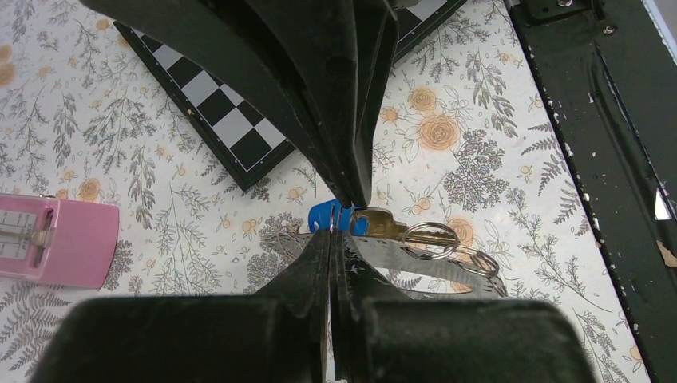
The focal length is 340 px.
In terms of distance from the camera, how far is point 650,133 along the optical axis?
31.6 centimetres

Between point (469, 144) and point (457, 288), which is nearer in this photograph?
point (457, 288)

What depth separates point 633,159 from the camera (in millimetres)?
315

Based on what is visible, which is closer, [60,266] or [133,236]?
[60,266]

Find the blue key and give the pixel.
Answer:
(327, 215)

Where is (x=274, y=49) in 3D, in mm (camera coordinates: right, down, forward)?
(-17, -37, 88)

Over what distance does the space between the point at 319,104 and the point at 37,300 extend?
465mm

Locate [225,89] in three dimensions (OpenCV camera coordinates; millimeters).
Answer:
(-131, -120, 391)

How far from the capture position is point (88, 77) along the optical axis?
46.1 cm

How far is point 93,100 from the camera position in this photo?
1.473ft

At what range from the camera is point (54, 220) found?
32.9cm

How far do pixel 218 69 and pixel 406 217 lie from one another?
27.1cm

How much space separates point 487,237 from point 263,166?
0.759 feet

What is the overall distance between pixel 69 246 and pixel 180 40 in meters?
0.36

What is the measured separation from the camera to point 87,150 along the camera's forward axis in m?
0.43

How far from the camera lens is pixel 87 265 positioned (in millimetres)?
356

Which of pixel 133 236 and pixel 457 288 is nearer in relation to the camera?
pixel 457 288

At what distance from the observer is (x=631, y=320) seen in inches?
11.19
